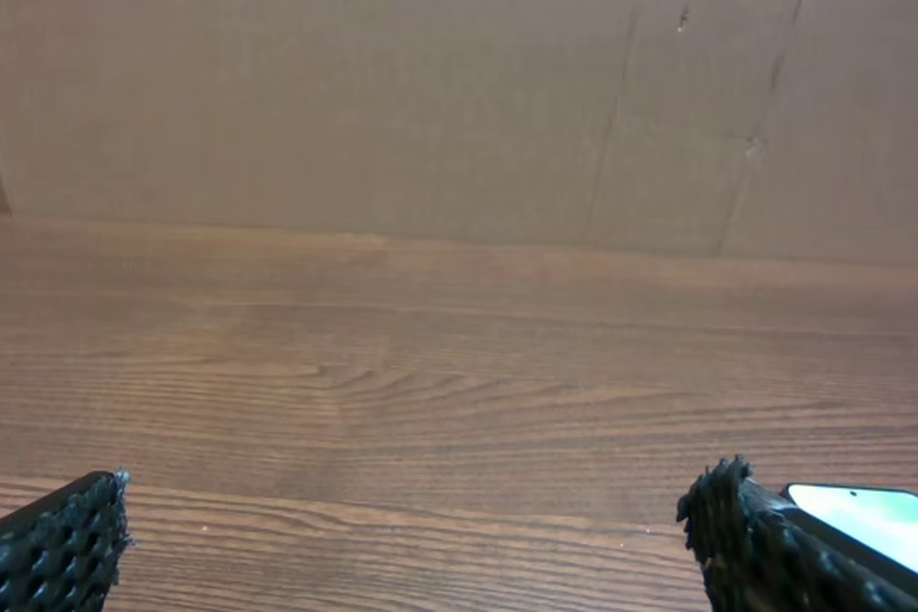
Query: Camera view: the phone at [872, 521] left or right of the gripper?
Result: right
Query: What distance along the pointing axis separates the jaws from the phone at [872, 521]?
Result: 14.1 centimetres
